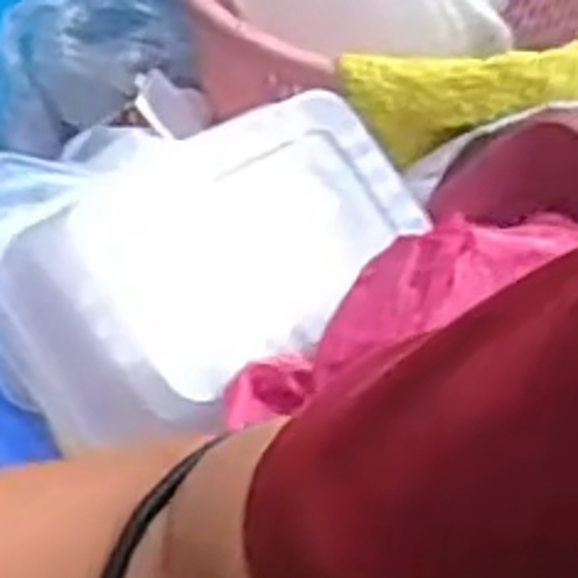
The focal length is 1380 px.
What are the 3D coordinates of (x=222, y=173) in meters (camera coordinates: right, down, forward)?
(-0.033, -0.058, 0.688)

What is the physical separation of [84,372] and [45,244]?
0.204ft

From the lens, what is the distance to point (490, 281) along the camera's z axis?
59.4 cm

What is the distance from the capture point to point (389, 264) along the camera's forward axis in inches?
24.12

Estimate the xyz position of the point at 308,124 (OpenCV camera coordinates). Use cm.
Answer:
(1.0, -8.3, 69.5)

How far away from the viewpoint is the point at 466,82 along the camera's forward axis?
2.578 ft

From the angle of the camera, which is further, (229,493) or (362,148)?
(362,148)

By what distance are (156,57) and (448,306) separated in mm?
516

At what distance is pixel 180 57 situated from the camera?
1041mm

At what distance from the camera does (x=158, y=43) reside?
1038mm

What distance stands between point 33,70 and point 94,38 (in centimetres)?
6.0

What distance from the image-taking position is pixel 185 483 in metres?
0.36

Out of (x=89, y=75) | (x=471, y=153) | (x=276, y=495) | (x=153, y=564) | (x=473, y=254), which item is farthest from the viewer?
(x=89, y=75)

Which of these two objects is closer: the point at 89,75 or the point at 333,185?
the point at 333,185

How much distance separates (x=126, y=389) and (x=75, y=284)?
0.178ft

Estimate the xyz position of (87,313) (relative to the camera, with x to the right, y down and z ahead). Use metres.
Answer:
(-0.091, 0.011, 0.616)

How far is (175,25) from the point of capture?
3.402ft

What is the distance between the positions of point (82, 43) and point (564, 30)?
1.179 ft

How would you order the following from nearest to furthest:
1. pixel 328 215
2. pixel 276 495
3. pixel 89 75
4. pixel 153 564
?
pixel 276 495, pixel 153 564, pixel 328 215, pixel 89 75

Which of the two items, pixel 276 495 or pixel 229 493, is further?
pixel 229 493

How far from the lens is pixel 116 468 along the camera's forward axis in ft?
1.23

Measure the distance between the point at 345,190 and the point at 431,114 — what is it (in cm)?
12.3

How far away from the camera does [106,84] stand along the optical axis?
3.235ft
